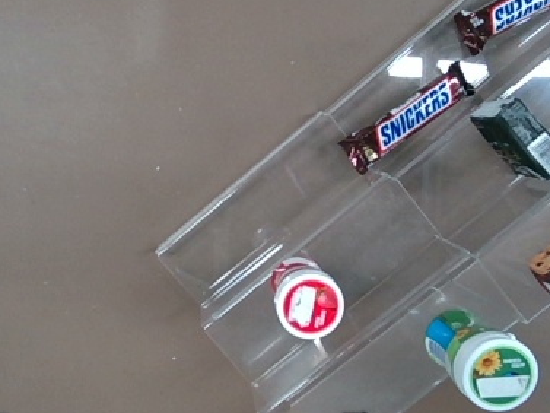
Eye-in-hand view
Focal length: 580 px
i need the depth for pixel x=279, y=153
Approximately 59.8 cm.
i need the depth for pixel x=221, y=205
Approximately 60.1 cm.
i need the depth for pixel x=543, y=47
Approximately 59.8 cm.
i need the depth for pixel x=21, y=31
Approximately 57.4 cm.
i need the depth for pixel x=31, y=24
Approximately 57.4 cm.
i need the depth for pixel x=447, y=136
Approximately 60.1 cm.
